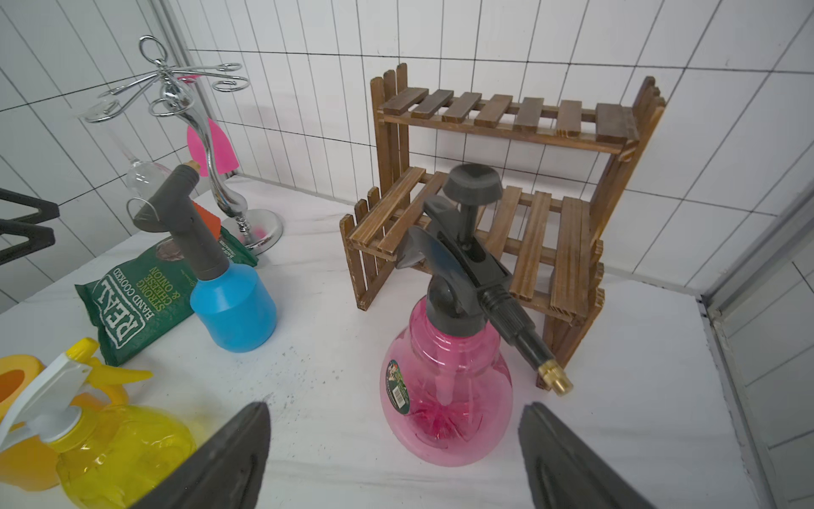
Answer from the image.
Horizontal side of the fingertips where the yellow trigger bottle seen at (120, 446) appears: left
If the yellow trigger bottle seen at (120, 446) were picked up and set down at the pink sprayer seen at (445, 382), it would have traveled across the image to the right.
Gripper direction (vertical, image) to get closer to the yellow trigger bottle seen at (120, 446): down.
